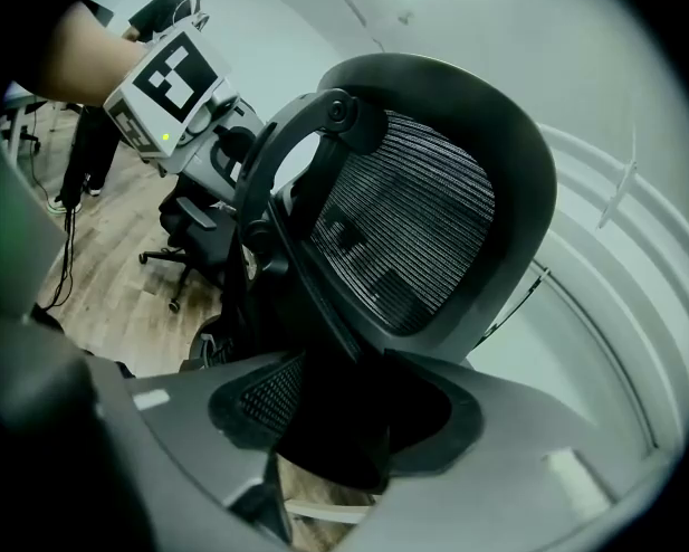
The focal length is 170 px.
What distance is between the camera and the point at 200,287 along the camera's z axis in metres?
0.974

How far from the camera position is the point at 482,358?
0.790m

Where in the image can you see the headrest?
[413,235]

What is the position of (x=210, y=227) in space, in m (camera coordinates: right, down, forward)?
(-0.562, -0.201, 0.585)

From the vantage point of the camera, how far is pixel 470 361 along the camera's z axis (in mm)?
829

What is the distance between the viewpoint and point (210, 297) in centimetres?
99.6

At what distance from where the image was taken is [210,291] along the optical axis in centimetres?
102.6

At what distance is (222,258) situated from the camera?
2.515 ft

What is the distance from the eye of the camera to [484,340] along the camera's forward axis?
0.822m

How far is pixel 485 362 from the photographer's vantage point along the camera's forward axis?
770 mm
